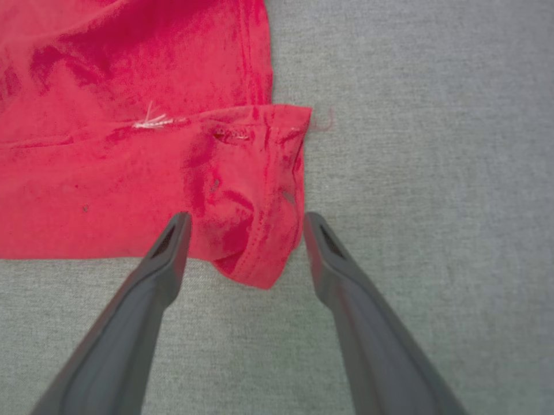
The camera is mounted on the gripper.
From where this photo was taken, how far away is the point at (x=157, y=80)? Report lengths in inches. 6.0 in
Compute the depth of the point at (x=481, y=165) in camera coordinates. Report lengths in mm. 150 mm
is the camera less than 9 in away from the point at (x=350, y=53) yes
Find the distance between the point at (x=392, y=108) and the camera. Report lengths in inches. 6.1 in
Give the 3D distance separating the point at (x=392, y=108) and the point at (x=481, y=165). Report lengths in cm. 5.2 cm
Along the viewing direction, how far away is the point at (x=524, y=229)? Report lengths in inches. 5.7 in
